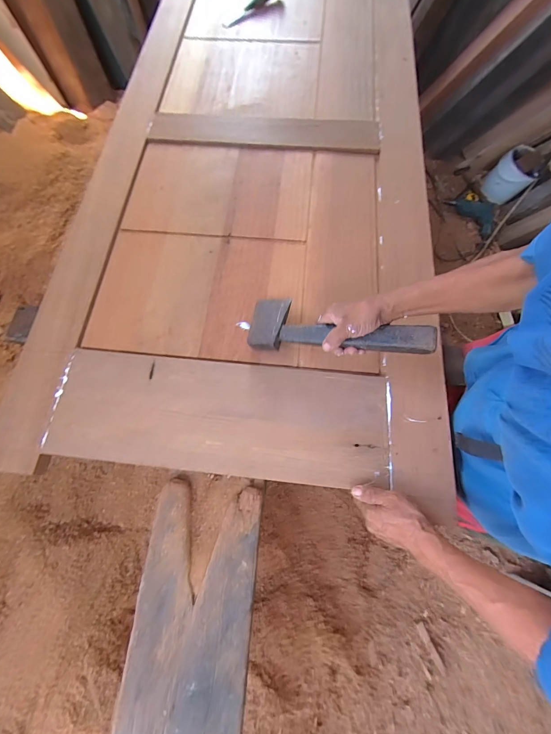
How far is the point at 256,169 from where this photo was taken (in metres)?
0.797

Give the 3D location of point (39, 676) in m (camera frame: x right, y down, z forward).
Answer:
(-0.467, 0.607, 0.677)

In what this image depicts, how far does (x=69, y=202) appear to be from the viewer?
0.817 meters

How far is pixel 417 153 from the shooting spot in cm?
80.7

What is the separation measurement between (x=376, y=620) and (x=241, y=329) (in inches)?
42.92

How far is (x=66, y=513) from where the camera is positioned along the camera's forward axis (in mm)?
737

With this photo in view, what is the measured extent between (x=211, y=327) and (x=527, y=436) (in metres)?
0.525

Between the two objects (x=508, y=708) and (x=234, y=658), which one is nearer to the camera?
(x=234, y=658)

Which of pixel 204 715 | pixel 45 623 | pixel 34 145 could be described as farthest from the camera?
pixel 34 145

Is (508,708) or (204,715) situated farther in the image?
(508,708)

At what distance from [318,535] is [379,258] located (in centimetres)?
93.3

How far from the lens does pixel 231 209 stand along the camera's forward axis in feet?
2.472

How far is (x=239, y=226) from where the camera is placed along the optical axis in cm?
72.8

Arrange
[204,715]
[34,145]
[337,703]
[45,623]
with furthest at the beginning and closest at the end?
[337,703]
[34,145]
[45,623]
[204,715]

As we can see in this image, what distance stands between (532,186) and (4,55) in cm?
201.9

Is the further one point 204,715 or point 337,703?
point 337,703

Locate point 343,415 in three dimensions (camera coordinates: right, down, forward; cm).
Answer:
(12.1, 8.4, 60.4)

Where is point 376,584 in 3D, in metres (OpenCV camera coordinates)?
(0.338, 0.727, 1.168)

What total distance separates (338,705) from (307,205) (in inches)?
56.15

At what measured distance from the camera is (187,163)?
0.784 m

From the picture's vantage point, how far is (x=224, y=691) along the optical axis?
517 mm

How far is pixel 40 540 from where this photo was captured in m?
0.698

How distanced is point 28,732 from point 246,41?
1.903m
